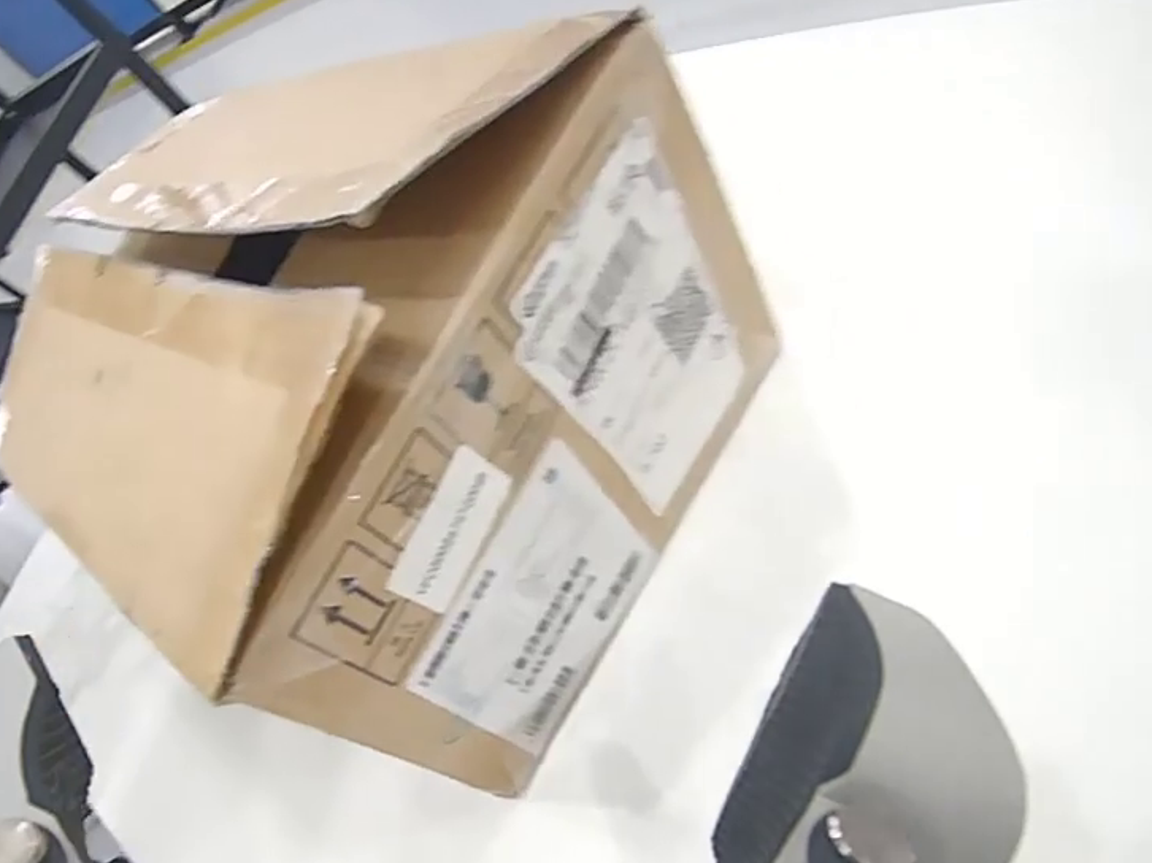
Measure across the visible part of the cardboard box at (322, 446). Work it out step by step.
Actual size ≈ 22.8 cm
Edge pixels: (188, 678), (570, 21)
Apparent size = √((570 − 188)² + (678 − 21)²) = 760 px
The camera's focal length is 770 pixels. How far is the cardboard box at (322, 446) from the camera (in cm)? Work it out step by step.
Depth = focal length × actual size / apparent size = 770 × 22.8 / 760 = 23.1 cm
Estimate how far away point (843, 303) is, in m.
0.331
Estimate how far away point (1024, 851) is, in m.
0.220
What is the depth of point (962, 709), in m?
0.080
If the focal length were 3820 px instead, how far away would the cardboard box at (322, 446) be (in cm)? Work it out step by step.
Depth = focal length × actual size / apparent size = 3820 × 22.8 / 760 = 114.6 cm
